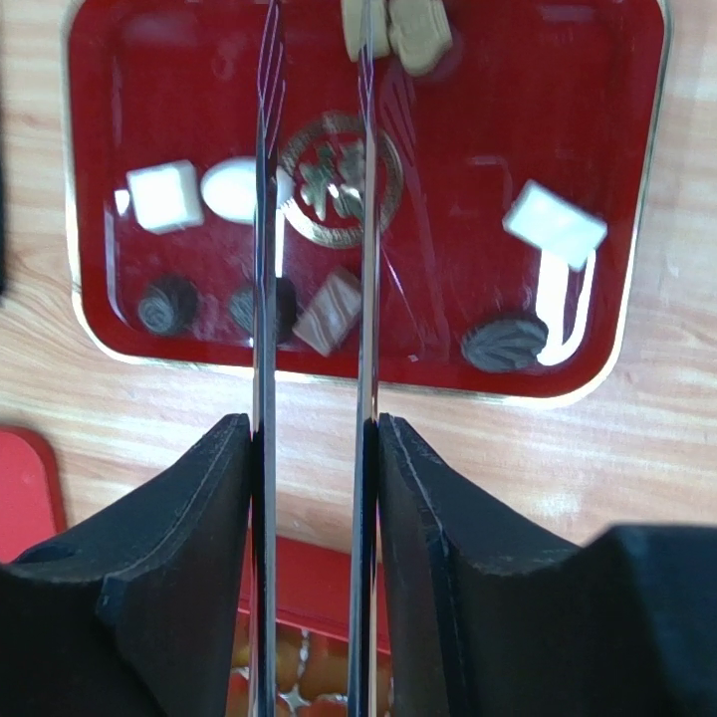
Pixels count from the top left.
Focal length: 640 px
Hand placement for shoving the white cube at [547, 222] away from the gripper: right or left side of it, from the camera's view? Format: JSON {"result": "left"}
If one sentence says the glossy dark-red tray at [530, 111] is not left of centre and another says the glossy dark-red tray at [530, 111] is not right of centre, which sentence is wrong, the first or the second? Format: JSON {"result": "the second"}
